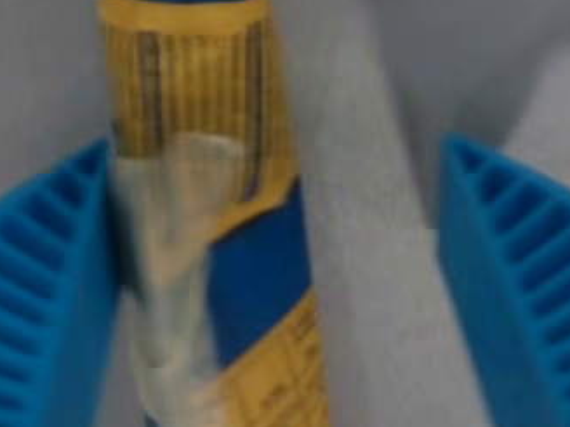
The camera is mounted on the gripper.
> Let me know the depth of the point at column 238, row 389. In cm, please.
19.0
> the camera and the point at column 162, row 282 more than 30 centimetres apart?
No.
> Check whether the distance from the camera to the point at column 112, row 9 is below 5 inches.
No.
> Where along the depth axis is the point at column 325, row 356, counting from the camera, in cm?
22.3
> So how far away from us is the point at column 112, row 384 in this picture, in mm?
225
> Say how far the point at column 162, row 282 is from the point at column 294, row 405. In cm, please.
4.2
